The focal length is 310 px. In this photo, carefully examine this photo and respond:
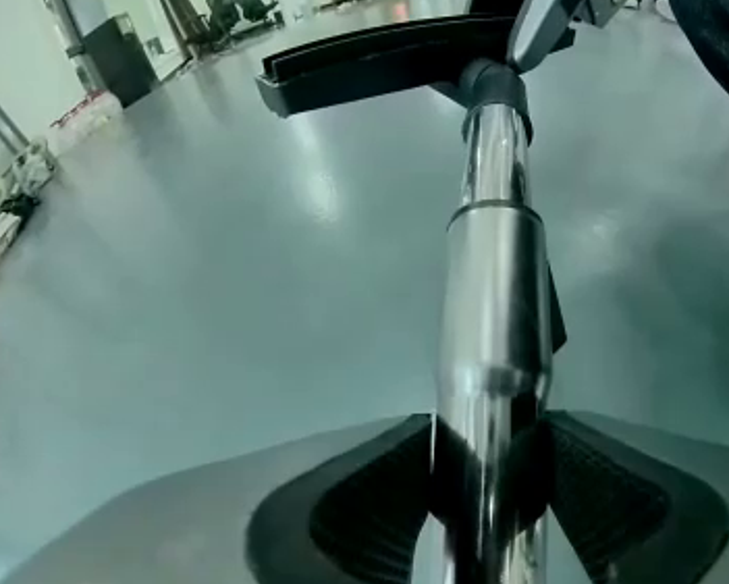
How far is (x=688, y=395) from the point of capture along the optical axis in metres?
0.127

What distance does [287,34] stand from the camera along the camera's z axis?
5.188ft

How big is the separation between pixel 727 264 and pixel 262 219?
48.7 cm

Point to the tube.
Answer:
[489,418]

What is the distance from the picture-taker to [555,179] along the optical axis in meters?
0.268

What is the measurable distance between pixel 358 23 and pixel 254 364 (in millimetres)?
1646

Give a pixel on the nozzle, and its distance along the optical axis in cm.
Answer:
[395,59], 16.7 cm

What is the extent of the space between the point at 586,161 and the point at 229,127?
69.9cm

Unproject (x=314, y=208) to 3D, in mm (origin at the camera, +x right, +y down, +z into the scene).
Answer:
(-58, -92, 362)

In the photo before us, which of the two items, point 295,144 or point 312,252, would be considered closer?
point 312,252

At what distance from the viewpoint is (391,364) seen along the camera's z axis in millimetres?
224

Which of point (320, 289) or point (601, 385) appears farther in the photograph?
point (320, 289)

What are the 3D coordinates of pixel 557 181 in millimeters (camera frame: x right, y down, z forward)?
(190, -113, 265)

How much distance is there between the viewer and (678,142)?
23.6 centimetres

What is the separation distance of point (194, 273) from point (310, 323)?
189mm

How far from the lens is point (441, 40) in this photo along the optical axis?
0.167 metres

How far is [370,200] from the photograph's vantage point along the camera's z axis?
13.30 inches

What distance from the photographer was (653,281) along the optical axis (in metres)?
0.175

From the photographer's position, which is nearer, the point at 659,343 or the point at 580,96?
the point at 659,343
